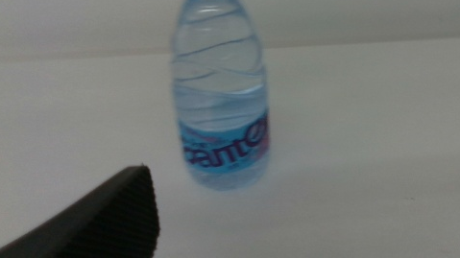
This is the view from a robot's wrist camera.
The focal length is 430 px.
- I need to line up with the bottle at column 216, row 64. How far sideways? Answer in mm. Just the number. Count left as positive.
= 55
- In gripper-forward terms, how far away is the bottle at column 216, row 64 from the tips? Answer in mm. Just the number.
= 144
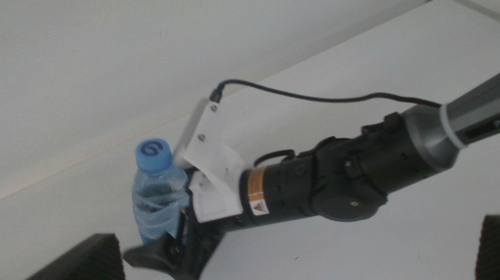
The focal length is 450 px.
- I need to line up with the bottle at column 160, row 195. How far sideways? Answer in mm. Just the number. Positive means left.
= 121
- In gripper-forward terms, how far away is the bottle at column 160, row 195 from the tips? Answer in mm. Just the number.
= 290
